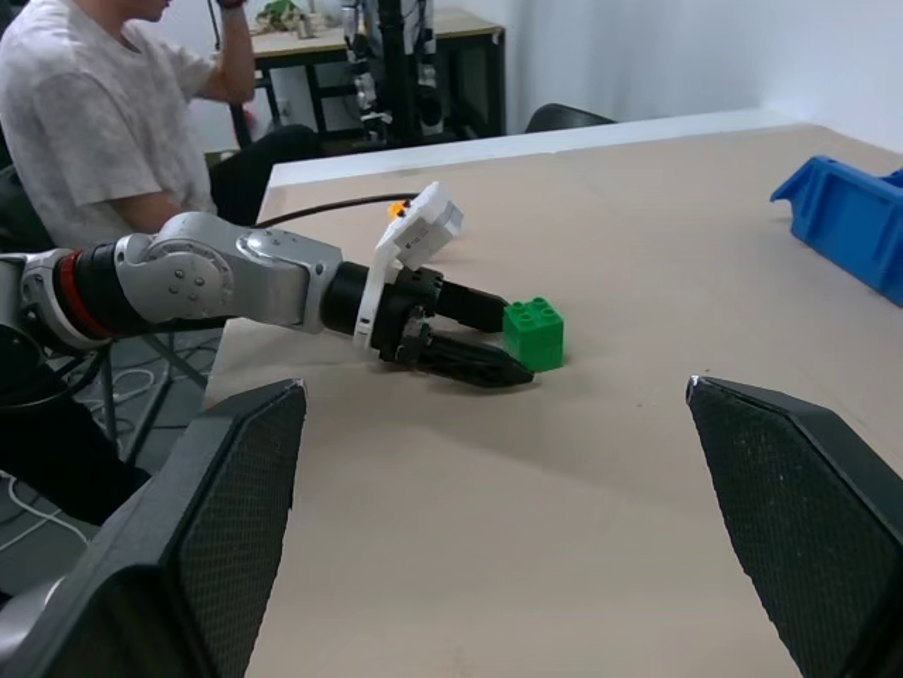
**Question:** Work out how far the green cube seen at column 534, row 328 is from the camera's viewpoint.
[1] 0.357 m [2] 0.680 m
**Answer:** 1

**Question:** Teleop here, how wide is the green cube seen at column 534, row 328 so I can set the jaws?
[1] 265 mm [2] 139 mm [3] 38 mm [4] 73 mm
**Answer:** 3

